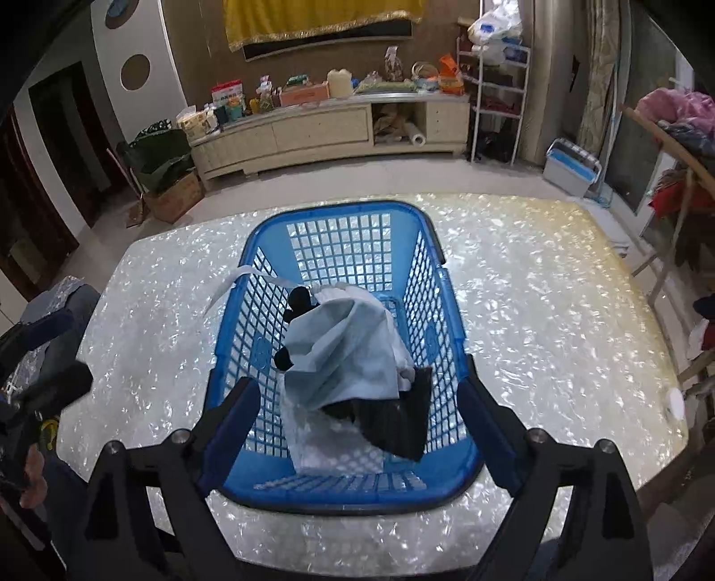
closest to cam between the low cabinet near (313,130) and the blue lattice basket near (340,208)? -> The blue lattice basket.
closest to cam between the black garment near (393,425) and the white strap near (246,270)? -> The black garment.
closest to cam between the storage box near (572,168) and the light blue cloth near (344,353)? -> The light blue cloth.
